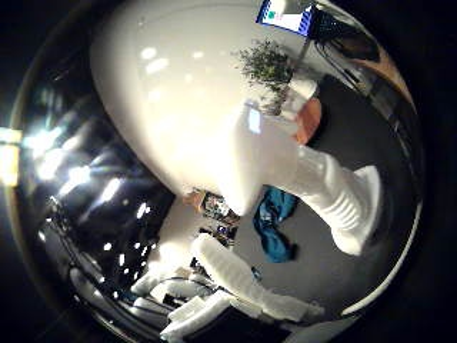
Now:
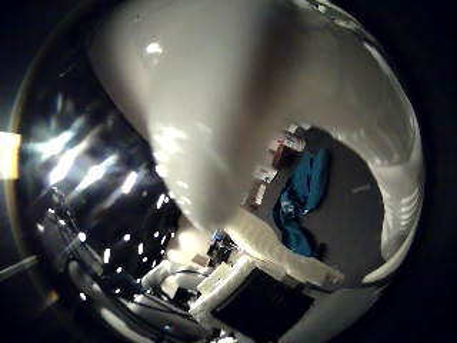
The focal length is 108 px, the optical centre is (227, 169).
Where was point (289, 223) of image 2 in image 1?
[267, 229]
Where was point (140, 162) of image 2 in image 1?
[123, 166]
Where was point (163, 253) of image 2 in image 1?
[144, 265]
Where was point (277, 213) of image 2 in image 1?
[257, 221]
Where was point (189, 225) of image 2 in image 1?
[170, 235]
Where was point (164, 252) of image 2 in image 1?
[146, 263]
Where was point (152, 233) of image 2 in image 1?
[132, 244]
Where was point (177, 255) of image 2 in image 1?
[159, 266]
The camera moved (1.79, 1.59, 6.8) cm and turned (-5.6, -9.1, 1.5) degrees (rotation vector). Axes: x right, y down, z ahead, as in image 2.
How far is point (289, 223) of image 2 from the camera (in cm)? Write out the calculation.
Same point in image 1: (267, 229)
Lens distortion: too large to triangulate
Estimated depth ≈ 33.1 cm
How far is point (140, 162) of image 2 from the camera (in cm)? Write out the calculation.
Same point in image 1: (123, 166)
Lens distortion: too large to triangulate
Estimated depth ≈ 303.9 cm
